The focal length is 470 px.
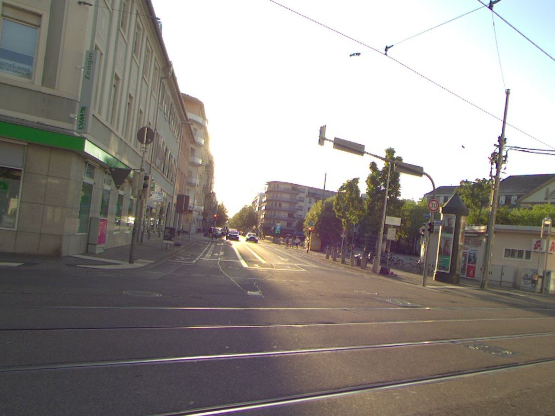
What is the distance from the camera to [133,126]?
24.1 m

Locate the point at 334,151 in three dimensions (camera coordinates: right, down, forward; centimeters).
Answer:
(259, -245, 2131)

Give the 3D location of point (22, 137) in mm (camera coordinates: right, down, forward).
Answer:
(-7396, -1951, 14117)

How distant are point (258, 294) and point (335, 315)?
279cm

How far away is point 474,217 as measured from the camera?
5085cm

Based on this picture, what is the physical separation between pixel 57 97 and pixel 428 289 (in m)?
17.4

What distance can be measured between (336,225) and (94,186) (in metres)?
48.9

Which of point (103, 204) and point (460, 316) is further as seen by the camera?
point (103, 204)

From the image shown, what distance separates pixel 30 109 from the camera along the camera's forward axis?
14.6 metres

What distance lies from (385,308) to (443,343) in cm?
406

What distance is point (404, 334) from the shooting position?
8.60 metres

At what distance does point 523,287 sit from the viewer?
29.6 metres

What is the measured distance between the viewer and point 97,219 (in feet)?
62.1

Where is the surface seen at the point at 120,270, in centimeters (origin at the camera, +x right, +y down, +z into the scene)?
(-490, 191, 1480)

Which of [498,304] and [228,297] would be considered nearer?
[228,297]

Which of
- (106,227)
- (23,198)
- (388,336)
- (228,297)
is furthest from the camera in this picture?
(106,227)

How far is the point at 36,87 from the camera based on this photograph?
48.4 ft

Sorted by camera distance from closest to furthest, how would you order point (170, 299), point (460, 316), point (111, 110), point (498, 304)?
1. point (170, 299)
2. point (460, 316)
3. point (498, 304)
4. point (111, 110)

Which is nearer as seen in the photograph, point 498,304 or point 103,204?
point 498,304

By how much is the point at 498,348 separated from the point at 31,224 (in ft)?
43.6

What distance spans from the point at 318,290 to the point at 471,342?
6.70m

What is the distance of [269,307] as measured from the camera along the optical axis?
10.1 meters

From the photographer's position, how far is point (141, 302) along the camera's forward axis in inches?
351
